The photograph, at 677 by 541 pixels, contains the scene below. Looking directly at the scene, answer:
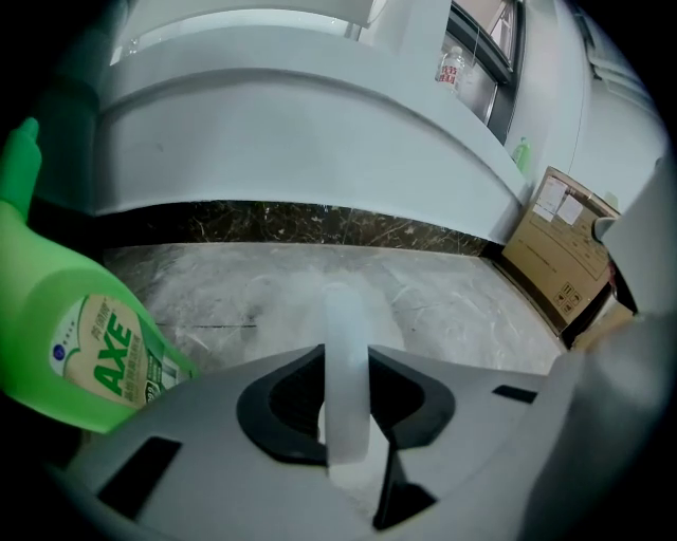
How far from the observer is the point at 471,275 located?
0.452m

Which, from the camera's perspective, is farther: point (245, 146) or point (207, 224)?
point (207, 224)

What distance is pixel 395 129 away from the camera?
25.1cm

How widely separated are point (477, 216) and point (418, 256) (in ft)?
1.028

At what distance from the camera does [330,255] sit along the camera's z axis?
0.354 meters

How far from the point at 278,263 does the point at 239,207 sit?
138 millimetres

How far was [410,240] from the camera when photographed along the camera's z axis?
44.6 centimetres

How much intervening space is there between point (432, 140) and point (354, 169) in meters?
0.204

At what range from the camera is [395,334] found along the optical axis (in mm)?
231

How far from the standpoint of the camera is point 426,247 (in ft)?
1.590

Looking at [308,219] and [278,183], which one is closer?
[278,183]

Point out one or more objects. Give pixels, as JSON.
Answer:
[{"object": "pale translucent handle", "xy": [346, 359]}]

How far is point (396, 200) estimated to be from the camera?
358 millimetres

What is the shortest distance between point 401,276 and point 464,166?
0.368 m

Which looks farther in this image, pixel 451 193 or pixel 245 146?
pixel 451 193

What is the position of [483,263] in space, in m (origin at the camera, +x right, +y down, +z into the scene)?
(0.656, -0.026, 0.579)

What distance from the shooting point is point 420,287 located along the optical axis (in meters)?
0.336

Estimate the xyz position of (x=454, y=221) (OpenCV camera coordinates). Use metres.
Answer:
(0.376, -0.158, 0.446)
